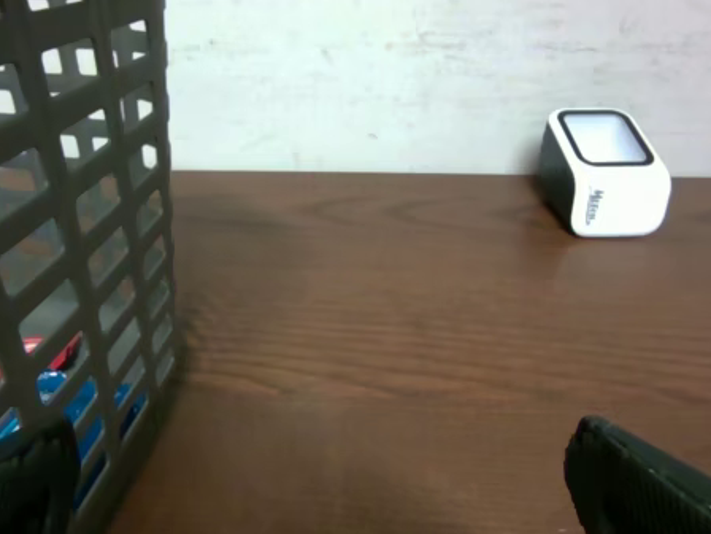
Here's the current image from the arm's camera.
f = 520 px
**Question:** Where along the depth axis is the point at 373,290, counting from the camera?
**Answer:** The point at 373,290 appears at a camera distance of 41.9 centimetres.

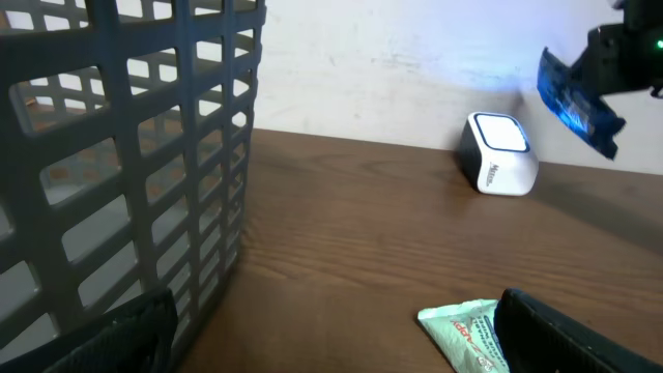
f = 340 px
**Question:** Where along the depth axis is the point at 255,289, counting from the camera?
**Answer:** The point at 255,289 appears at a camera distance of 30.5 centimetres.

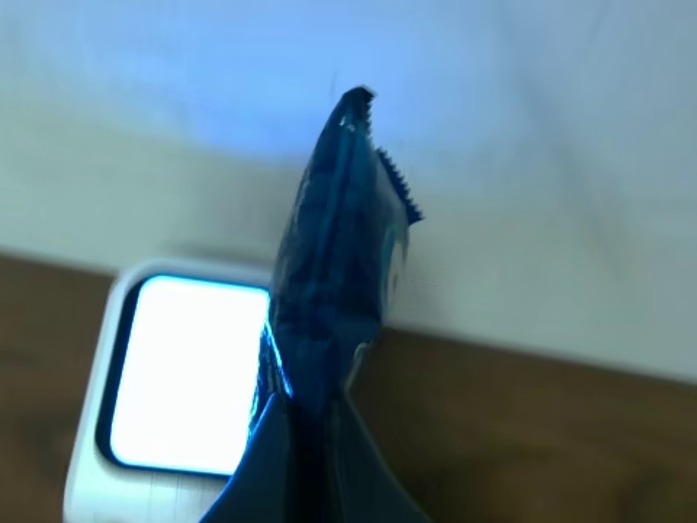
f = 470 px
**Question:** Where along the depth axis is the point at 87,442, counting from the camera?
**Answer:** The point at 87,442 appears at a camera distance of 16.8 centimetres.

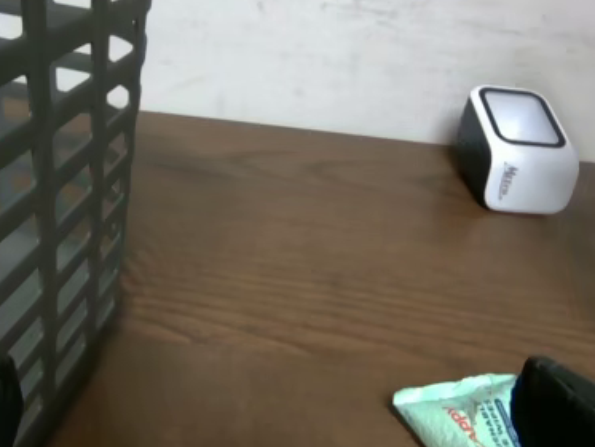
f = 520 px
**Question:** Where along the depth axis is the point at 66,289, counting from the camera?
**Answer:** The point at 66,289 appears at a camera distance of 23.2 centimetres.

